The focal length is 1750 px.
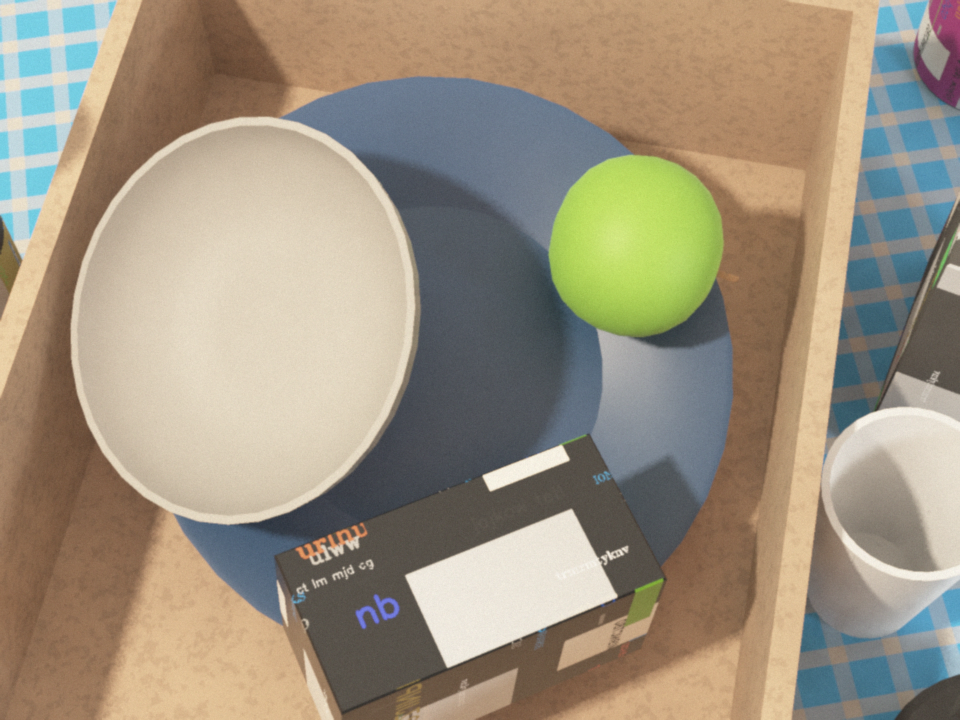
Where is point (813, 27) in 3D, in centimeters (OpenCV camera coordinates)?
(13.6, -13.5, 71.1)

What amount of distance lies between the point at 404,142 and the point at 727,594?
225 millimetres

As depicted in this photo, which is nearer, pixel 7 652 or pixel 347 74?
pixel 7 652

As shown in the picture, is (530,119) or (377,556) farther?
(530,119)

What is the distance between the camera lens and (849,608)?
67.3cm

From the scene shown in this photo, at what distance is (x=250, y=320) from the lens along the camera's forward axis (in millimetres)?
663

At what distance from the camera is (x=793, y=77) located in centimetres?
74.3

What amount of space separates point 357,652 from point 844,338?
0.29 meters

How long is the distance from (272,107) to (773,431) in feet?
0.92

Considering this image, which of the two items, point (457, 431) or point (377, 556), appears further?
point (457, 431)

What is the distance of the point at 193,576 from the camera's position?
28.19 inches

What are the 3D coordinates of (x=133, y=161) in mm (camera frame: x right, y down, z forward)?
(-144, -83, 728)

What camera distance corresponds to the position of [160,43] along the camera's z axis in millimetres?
736

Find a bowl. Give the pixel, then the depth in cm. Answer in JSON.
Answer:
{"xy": [244, 320], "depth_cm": 66.5}

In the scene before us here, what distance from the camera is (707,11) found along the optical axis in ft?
2.35

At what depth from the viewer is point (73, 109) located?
823mm

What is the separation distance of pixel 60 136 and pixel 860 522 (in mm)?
404

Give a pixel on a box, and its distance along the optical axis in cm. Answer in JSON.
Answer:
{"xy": [472, 593], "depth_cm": 59.4}

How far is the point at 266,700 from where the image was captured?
2.273ft
